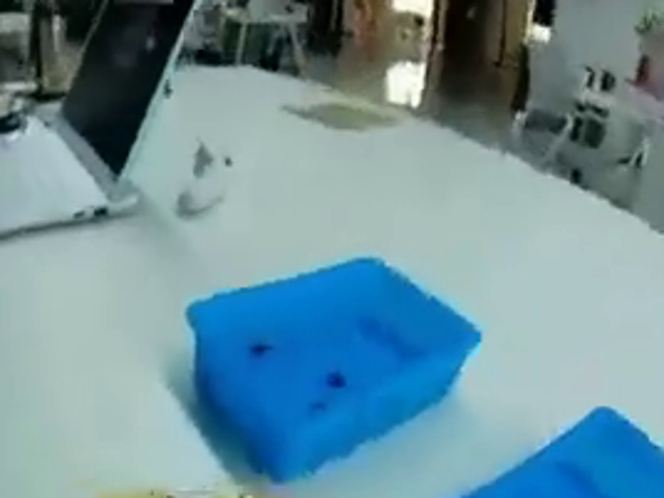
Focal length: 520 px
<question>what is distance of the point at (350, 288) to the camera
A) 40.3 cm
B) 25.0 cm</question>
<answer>A) 40.3 cm</answer>
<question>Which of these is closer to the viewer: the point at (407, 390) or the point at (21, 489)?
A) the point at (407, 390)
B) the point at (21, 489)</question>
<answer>B) the point at (21, 489)</answer>
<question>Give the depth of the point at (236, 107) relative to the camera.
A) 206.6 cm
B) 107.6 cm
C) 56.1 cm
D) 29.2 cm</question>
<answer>B) 107.6 cm</answer>
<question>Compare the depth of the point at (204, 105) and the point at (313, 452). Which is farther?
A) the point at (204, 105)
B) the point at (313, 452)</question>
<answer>A) the point at (204, 105)</answer>
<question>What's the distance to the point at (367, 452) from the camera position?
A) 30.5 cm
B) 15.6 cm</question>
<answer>A) 30.5 cm</answer>
